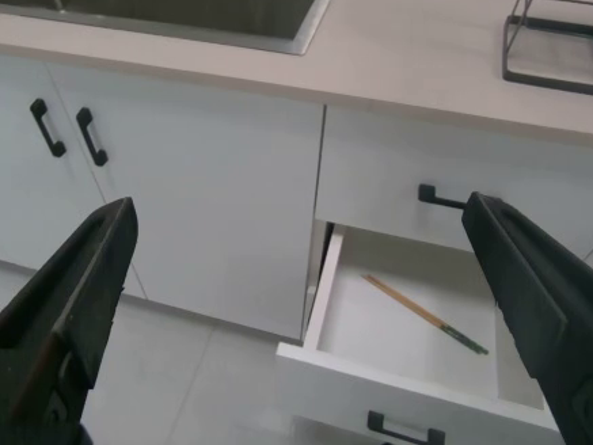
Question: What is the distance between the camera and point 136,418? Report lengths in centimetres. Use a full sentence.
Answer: The range from the camera to point 136,418 is 97.1 cm.

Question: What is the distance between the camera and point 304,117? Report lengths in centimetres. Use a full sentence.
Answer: The range from the camera to point 304,117 is 54.9 cm.

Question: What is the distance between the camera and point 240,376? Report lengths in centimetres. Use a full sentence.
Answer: The range from the camera to point 240,376 is 103.7 cm.

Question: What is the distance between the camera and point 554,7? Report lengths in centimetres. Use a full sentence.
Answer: The range from the camera to point 554,7 is 72.8 cm.

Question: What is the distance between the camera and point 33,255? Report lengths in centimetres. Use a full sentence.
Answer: The range from the camera to point 33,255 is 98.0 cm.

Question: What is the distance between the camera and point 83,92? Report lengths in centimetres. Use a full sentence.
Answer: The range from the camera to point 83,92 is 59.7 cm.

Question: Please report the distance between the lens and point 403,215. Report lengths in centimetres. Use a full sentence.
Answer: From the lens, point 403,215 is about 63.7 cm away.

